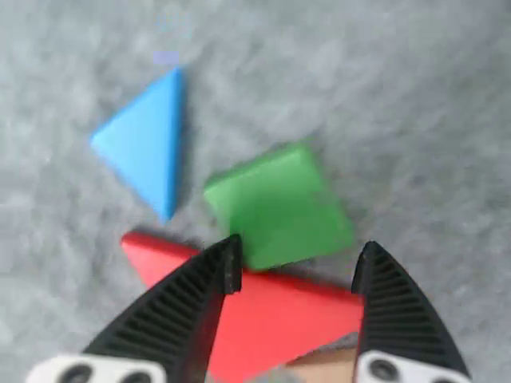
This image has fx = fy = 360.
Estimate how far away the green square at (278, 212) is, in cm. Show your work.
True span: about 3.4 cm
Edges: (253, 161), (302, 259)
Span in the image = sqrt((302 - 253)^2 + (259 - 161)^2) = 110 px
Distance from the camera = focal length * true span / span in the image = 360 * 3.4 / 110 = 11.1 cm
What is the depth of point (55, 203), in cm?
11.3
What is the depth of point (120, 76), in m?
0.10
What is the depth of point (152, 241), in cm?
11.6
